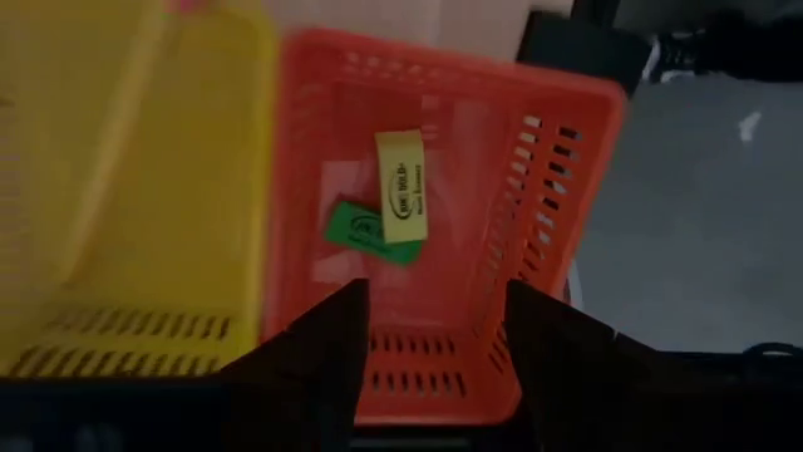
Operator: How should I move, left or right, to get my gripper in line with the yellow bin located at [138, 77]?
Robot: Left
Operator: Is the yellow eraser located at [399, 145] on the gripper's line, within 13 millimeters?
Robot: No
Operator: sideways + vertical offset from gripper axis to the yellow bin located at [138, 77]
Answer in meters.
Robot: Left: 0.12 meters and up: 0.06 meters
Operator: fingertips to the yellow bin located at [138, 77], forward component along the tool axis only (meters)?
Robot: 0.08 meters
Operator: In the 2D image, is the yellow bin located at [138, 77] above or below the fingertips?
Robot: Above
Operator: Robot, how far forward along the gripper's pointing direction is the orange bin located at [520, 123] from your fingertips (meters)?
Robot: 0.10 meters
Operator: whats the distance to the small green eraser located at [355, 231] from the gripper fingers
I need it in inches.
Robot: 4 inches
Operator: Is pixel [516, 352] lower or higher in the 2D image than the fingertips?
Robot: Lower
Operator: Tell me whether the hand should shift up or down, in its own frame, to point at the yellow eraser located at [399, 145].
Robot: Up
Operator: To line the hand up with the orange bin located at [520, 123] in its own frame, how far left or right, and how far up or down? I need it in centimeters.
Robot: Right: 4 centimeters and up: 4 centimeters
